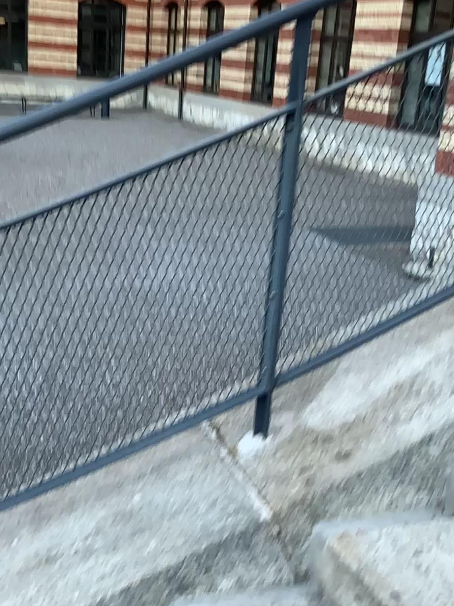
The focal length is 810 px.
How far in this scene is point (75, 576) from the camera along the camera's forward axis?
172 centimetres

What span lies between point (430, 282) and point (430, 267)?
46mm

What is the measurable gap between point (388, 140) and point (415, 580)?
95 cm

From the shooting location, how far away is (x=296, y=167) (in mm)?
1795

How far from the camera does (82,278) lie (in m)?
1.74

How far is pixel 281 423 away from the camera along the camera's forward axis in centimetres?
202

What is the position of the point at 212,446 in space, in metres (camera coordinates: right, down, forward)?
(-0.04, 0.36, 2.02)

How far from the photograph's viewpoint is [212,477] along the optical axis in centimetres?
189

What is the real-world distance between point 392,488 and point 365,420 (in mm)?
166

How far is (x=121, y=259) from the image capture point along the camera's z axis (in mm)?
1754

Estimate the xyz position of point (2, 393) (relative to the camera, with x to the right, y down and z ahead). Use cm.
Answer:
(-50, 20, 178)

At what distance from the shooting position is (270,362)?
77.0 inches

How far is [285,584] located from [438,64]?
1.19m

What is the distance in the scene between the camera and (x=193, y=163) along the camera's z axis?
1733 millimetres

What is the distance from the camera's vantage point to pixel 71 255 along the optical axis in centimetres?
172

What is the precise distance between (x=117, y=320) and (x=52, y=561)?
0.56 m

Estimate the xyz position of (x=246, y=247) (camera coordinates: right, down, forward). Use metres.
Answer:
(0.05, -0.12, 1.83)
